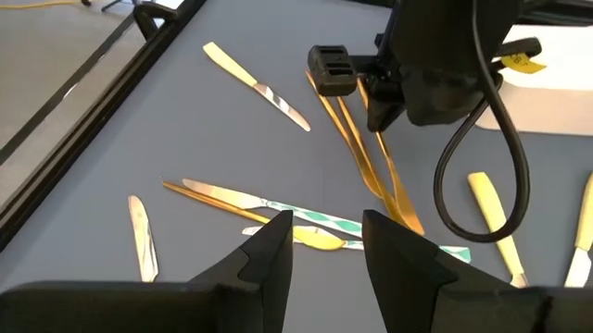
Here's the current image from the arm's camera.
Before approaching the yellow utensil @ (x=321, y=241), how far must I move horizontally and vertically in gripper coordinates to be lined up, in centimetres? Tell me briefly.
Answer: It's 1.2 centimetres to the right and 11.9 centimetres down.
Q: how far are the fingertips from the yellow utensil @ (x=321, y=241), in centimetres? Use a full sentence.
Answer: The gap from the gripper tips to the yellow utensil @ (x=321, y=241) is around 20.6 centimetres.
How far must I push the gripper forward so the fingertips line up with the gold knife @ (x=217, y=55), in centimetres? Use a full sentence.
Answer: Counting only the direction the gripper points, the gold knife @ (x=217, y=55) is ahead of the jaw tips by 38.3 centimetres.
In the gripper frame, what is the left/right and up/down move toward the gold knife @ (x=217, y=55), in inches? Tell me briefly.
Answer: Shift 5.3 inches to the left and 2.5 inches up.
